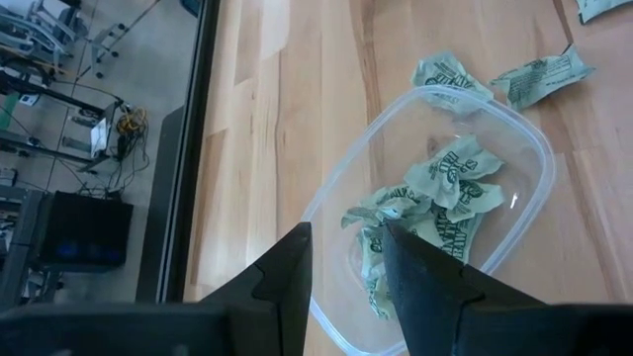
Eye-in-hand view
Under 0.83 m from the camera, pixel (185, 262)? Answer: Yep
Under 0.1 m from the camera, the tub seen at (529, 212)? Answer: Nope
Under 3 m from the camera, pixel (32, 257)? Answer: Yep
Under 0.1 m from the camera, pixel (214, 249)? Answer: Nope
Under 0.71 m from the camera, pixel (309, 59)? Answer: Yep
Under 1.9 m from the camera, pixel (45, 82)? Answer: Nope
